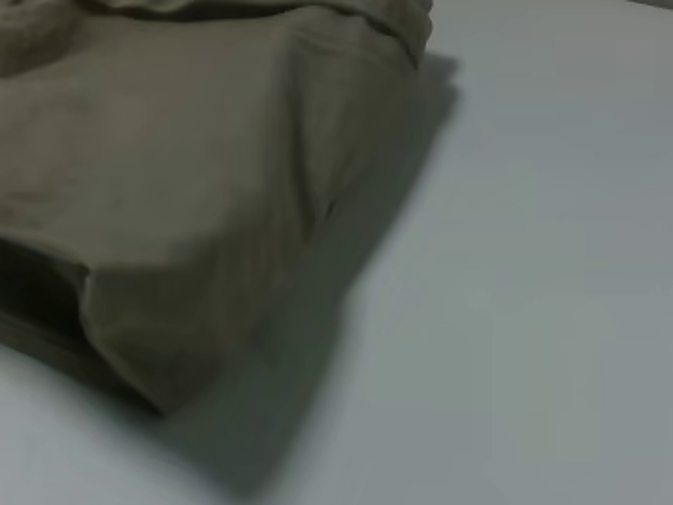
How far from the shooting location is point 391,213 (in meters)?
0.523

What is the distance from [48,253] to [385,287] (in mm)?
160

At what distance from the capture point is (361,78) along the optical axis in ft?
1.676

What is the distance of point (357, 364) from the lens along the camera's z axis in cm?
46.6

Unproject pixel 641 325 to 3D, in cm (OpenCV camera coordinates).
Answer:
(13.0, 3.1, 49.1)

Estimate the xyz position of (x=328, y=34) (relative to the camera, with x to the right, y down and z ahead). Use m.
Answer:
(-0.003, -0.096, 0.514)

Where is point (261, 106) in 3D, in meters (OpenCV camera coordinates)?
(-0.031, -0.059, 0.469)

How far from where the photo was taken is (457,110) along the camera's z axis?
1.894ft

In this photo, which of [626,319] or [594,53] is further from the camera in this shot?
[594,53]

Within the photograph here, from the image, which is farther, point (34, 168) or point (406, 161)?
point (406, 161)

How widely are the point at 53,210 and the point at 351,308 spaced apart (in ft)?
0.449

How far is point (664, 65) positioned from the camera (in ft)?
2.028

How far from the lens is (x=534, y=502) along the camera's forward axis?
0.427 m

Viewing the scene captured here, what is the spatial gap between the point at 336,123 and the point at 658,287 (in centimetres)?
15.8

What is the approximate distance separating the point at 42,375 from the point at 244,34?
0.180 meters

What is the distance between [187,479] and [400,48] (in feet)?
0.750

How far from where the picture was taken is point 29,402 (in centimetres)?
43.2

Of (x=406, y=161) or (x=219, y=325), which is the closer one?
(x=219, y=325)

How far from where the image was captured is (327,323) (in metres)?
0.475

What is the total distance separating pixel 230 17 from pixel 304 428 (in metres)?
0.208

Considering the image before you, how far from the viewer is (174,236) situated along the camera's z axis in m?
0.397
